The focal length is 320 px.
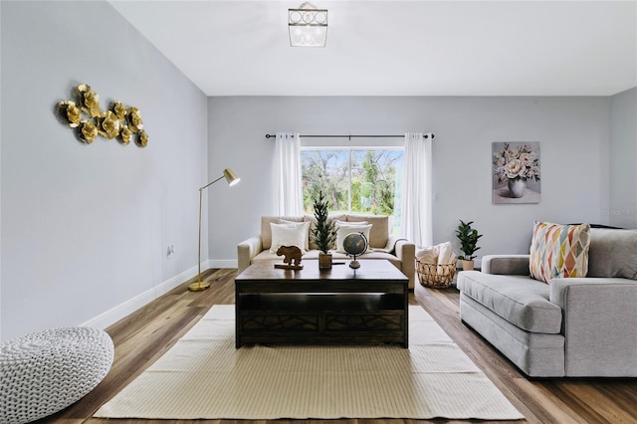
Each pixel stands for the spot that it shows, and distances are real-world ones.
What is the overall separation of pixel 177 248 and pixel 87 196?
1.70 metres

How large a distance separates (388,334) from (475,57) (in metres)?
3.27

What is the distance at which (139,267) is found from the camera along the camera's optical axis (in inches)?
127

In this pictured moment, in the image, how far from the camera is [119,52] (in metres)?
2.92

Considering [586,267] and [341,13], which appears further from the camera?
[341,13]

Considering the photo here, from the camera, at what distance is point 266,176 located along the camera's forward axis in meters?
5.14

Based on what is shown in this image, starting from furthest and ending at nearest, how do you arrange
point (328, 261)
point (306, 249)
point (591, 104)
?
point (591, 104) > point (306, 249) > point (328, 261)

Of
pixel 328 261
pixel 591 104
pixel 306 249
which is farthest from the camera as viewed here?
pixel 591 104

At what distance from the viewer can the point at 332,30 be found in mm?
3143

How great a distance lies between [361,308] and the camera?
2361 mm

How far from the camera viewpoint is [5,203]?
1.87 meters

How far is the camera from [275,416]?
155 cm

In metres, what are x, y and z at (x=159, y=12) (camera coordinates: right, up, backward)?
(-1.40, 1.76, -2.87)

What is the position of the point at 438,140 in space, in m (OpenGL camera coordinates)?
(1.88, 1.11, -5.08)

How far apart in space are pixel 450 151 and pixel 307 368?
13.8 feet

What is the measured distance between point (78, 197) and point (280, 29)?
7.54ft

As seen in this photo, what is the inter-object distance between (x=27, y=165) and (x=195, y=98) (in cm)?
296

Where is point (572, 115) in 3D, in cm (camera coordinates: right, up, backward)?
(396, 150, -505)

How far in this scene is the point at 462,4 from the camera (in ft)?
9.04

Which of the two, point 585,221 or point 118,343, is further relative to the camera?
point 585,221

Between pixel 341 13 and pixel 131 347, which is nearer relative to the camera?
pixel 131 347

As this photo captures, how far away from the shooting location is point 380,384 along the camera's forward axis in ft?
5.92

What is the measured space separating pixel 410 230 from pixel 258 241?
2329 mm
